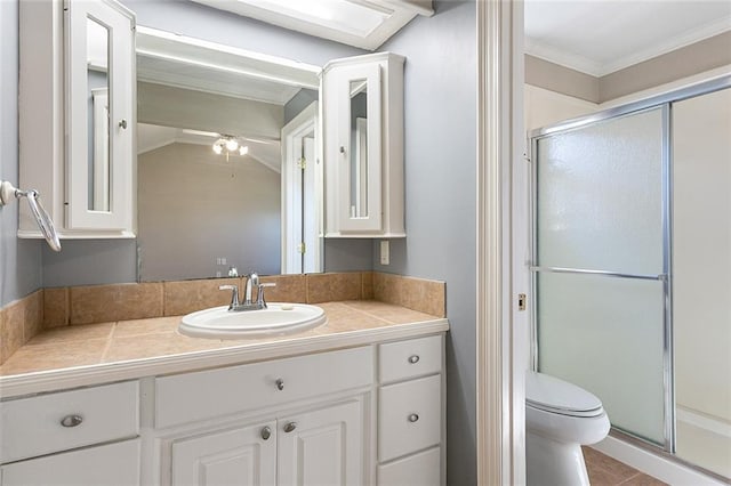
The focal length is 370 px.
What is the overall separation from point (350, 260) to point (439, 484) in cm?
103

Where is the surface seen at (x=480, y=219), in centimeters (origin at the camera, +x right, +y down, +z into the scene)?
(40, -8, 129)

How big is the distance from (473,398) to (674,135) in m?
1.80

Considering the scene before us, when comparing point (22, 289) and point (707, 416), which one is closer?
point (22, 289)

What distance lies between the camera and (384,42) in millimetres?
1844

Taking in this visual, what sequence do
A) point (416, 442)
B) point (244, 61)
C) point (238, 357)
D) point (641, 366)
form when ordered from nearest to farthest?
point (238, 357)
point (416, 442)
point (244, 61)
point (641, 366)

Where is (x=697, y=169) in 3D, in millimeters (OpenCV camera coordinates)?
(1989, -442, 2240)

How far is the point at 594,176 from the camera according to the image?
216cm

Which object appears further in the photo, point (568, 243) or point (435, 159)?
point (568, 243)

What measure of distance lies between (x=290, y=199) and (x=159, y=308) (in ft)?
2.39

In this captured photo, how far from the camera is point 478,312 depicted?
1.30 metres

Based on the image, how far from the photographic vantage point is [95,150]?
1264 millimetres

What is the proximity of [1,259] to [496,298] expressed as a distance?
4.62ft

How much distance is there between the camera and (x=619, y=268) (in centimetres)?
204

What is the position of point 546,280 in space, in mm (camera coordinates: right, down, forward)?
(1151, 236, 2377)

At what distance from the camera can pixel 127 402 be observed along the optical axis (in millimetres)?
947

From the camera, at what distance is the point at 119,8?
51.6 inches

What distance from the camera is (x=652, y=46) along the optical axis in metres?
2.35

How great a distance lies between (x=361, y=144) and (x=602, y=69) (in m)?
2.02

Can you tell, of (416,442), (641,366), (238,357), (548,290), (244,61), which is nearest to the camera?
(238,357)

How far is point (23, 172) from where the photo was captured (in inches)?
44.0

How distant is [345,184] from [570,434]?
145 cm

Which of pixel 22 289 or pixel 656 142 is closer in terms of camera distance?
pixel 22 289
